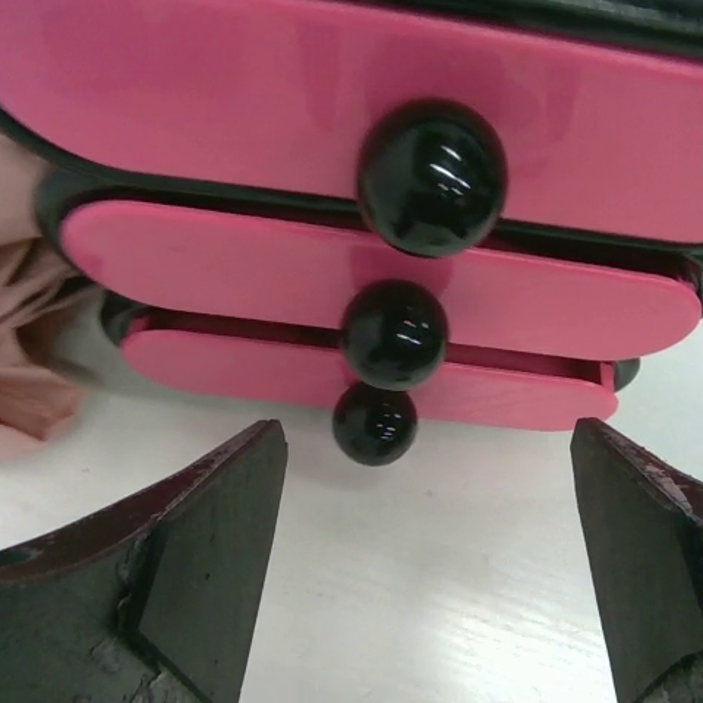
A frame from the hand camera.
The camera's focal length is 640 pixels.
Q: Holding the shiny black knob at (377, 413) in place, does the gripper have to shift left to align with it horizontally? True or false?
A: True
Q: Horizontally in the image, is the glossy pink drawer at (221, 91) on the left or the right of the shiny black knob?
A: left
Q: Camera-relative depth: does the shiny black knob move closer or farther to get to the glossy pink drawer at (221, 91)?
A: closer
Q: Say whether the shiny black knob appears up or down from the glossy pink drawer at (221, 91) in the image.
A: down
